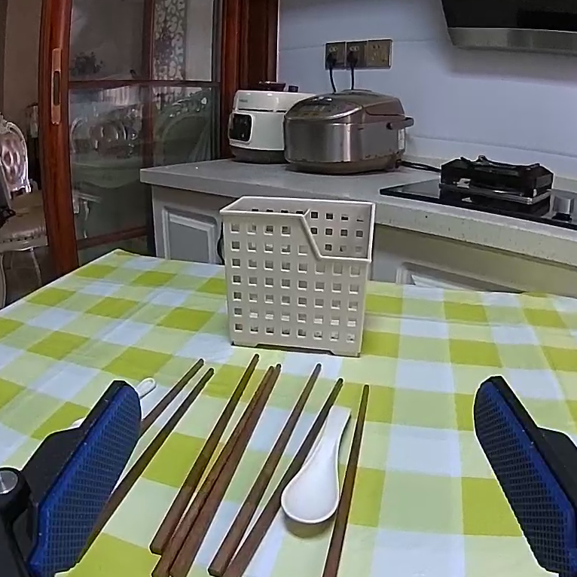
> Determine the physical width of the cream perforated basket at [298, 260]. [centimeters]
14.2 cm
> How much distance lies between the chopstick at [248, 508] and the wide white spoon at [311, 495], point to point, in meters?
0.043 m
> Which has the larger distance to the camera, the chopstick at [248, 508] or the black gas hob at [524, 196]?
The black gas hob
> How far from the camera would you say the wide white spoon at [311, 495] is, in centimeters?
27.6 cm
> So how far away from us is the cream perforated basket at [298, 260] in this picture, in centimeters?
45.2 cm
